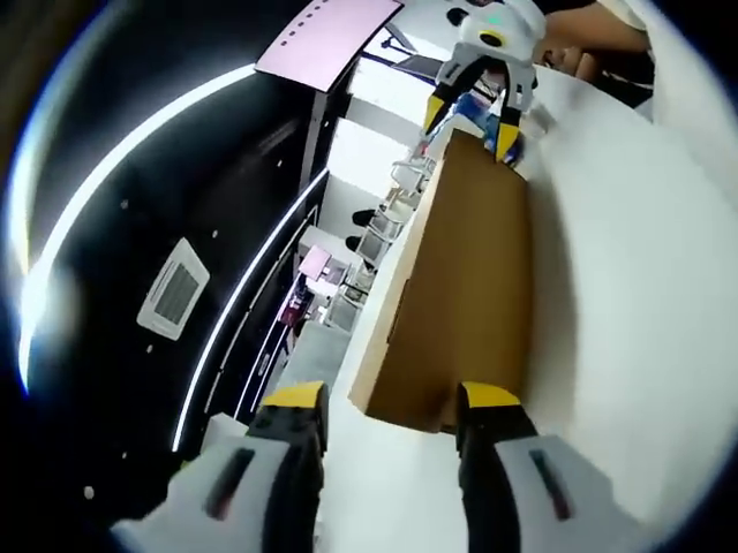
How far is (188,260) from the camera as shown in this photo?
73.51 inches

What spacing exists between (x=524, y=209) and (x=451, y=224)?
121mm

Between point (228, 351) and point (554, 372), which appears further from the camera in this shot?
point (228, 351)

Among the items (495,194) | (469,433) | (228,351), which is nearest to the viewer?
(469,433)

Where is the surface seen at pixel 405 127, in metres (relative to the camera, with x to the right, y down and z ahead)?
(0.357, -3.024, 4.130)

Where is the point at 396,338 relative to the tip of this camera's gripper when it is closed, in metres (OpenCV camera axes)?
(0.007, -0.019, 0.002)

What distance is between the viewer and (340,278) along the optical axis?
3842 mm

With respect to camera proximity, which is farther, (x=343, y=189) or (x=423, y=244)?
(x=343, y=189)

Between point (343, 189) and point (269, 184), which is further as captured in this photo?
point (343, 189)

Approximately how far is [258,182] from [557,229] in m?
3.932

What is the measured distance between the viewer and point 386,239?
3395 millimetres

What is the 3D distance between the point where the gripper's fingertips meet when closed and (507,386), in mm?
96

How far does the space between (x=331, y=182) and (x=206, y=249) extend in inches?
141.20

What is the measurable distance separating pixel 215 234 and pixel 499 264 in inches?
132.23

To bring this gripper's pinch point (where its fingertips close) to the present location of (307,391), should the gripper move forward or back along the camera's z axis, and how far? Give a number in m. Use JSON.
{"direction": "back", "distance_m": 0.024}

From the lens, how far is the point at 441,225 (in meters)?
0.169

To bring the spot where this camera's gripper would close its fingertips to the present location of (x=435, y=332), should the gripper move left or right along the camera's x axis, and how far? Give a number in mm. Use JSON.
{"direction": "right", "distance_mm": 30}

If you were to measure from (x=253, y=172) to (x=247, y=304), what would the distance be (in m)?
2.907

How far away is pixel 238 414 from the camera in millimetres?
4381

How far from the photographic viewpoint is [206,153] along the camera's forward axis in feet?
5.819

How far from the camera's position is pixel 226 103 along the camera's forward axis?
159.0 centimetres

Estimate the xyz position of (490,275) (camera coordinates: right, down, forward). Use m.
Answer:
(0.078, -0.003, 0.172)

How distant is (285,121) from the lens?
9.613 ft

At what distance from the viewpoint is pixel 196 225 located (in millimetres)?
2130

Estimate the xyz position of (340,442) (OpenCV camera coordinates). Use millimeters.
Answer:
(-117, 409, 499)

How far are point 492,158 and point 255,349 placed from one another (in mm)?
6024

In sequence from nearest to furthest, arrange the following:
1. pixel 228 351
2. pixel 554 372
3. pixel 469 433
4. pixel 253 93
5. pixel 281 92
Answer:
pixel 469 433 → pixel 554 372 → pixel 253 93 → pixel 281 92 → pixel 228 351
